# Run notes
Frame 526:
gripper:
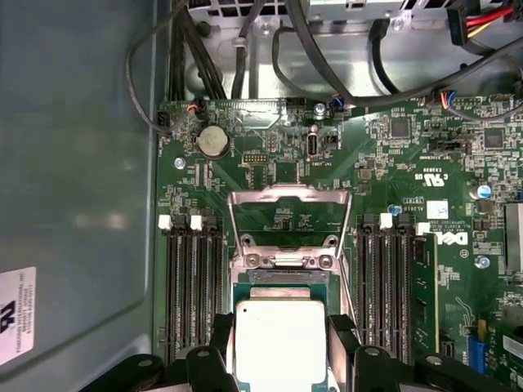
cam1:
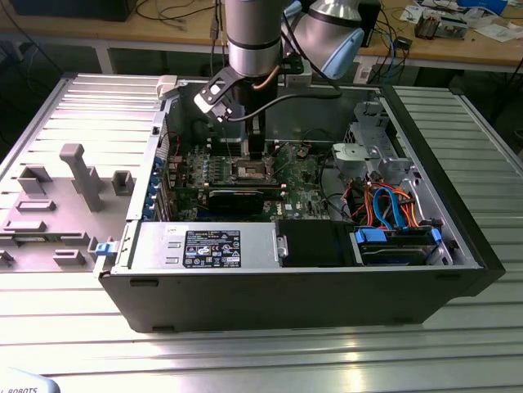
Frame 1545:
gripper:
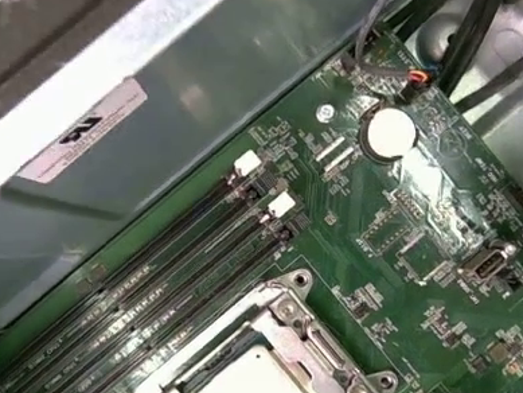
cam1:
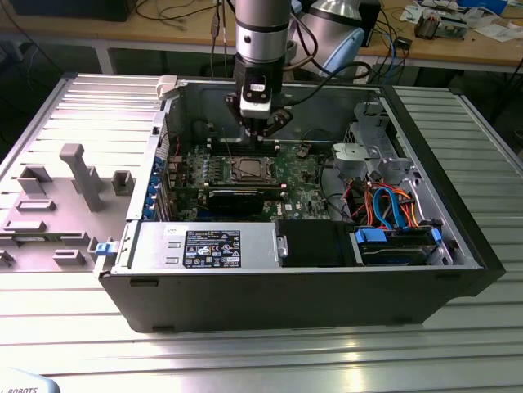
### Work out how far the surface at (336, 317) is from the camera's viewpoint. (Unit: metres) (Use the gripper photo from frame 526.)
~0.142 m

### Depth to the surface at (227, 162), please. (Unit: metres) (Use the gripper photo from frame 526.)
~0.218 m

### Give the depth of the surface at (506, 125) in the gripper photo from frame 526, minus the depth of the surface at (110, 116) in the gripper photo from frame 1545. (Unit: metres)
0.090 m

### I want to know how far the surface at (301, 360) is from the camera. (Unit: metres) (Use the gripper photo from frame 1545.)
~0.209 m

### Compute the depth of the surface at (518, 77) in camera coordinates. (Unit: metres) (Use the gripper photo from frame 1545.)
~0.245 m

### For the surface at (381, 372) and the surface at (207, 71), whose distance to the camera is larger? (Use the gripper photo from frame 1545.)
the surface at (381, 372)

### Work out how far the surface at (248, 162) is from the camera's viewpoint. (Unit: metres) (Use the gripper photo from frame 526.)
~0.217 m

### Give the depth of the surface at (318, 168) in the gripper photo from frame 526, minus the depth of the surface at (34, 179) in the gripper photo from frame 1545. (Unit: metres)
0.102 m

